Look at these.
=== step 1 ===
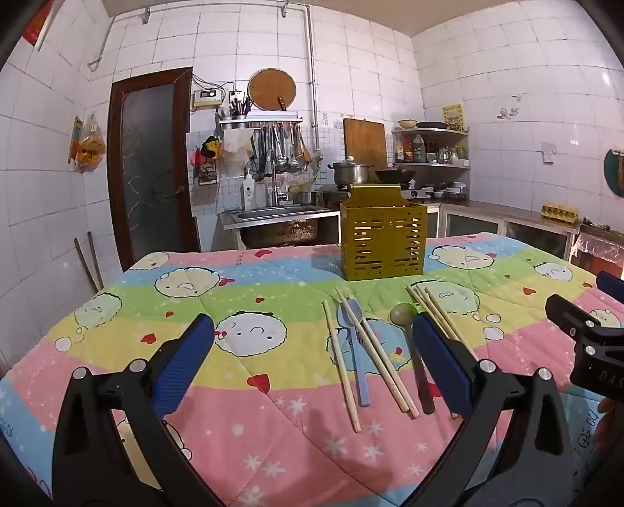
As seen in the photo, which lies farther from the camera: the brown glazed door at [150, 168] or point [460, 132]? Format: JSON {"result": "point [460, 132]"}
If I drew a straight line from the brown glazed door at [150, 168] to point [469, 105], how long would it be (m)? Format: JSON {"result_m": 2.7}
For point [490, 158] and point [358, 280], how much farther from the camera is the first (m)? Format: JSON {"result_m": 1.2}
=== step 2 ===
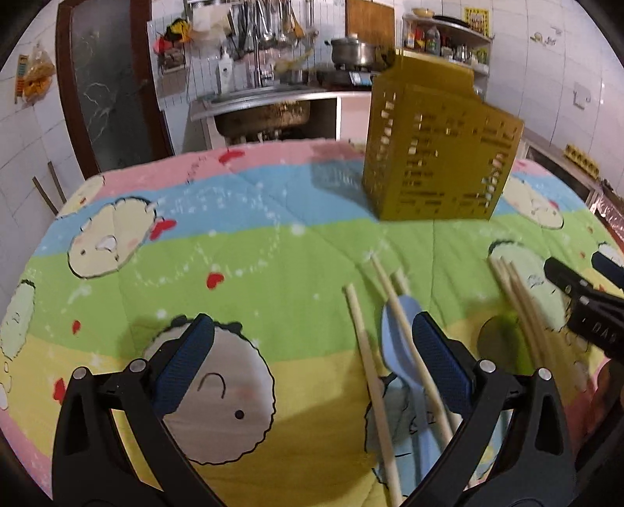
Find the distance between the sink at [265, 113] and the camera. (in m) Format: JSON {"result_m": 0.9}
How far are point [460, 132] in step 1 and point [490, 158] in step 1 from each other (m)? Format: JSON {"result_m": 0.4}
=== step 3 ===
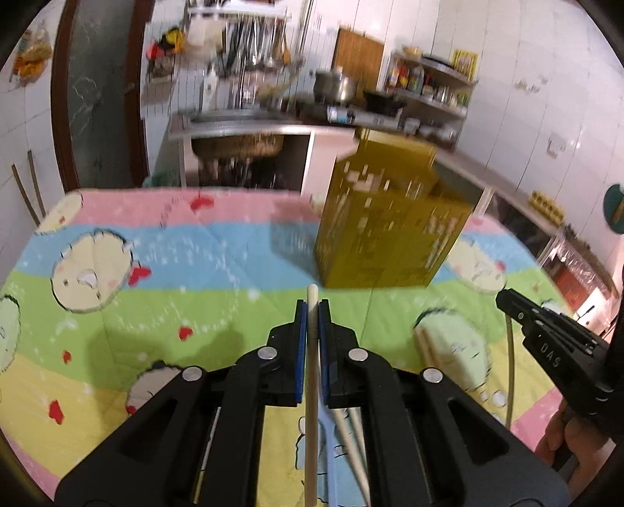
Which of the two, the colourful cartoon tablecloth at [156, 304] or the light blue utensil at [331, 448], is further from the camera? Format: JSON {"result": "colourful cartoon tablecloth"}
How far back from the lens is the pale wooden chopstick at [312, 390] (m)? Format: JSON {"result_m": 0.1}
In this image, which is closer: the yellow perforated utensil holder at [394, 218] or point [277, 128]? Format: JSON {"result": "yellow perforated utensil holder at [394, 218]"}
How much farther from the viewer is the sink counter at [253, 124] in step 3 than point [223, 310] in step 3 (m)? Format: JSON {"result_m": 0.6}
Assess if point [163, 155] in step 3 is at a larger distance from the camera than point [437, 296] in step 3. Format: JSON {"result": true}
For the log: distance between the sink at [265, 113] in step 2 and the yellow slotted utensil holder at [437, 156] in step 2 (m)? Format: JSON {"result_m": 0.9}
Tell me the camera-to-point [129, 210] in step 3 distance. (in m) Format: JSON {"result_m": 0.3}
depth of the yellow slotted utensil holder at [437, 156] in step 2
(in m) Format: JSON {"result_m": 0.2}
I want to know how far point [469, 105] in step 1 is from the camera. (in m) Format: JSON {"result_m": 1.6}
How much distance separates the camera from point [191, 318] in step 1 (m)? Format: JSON {"result_m": 0.3}
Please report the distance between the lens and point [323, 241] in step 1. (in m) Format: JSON {"result_m": 1.5}
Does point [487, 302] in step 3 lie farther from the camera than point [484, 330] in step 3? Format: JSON {"result": true}
